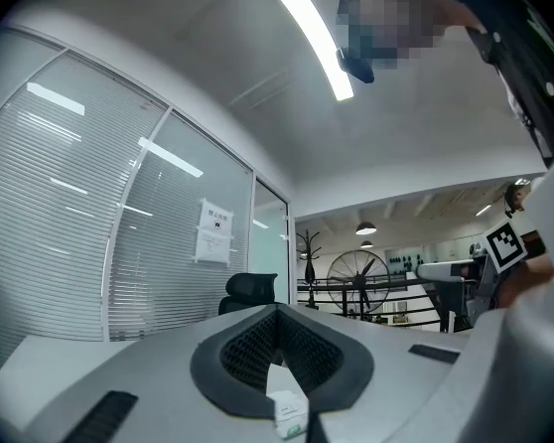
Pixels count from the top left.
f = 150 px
Pixel (344, 297) has a depth from the camera of 5.9 feet.
Taking depth into account, pixel (353, 266) and pixel (392, 210) are 16.2 feet apart.
Of pixel (213, 297) and pixel (234, 128), the lower depth value goes to pixel (213, 297).
From where the picture was taken, pixel (294, 240) is about 7.6 feet away.
